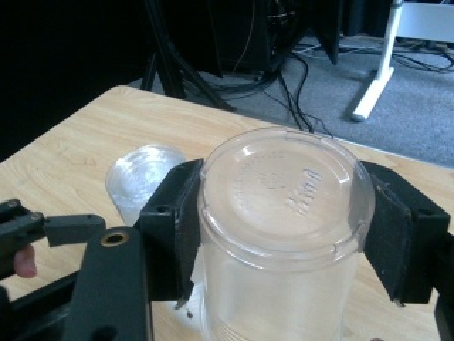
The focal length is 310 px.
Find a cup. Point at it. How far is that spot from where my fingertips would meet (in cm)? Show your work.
Where the fingertips would meet: pixel (272, 188), depth ≈ 11.2 cm
Cup: pixel (136, 174), depth ≈ 18.7 cm
Forward = object depth - fingertip depth = 18.7 - 11.2 = 7.5 cm
Right of the fingertips ≈ -7.6 cm
Down from the fingertips ≈ -0.4 cm
Total distance = √(forward² + right² + down²) = √(7.5² + (-7.6)² + (-0.4)²) = 10.7 cm
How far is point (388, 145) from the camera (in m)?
1.297
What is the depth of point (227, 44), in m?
1.597
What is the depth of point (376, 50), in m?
1.846
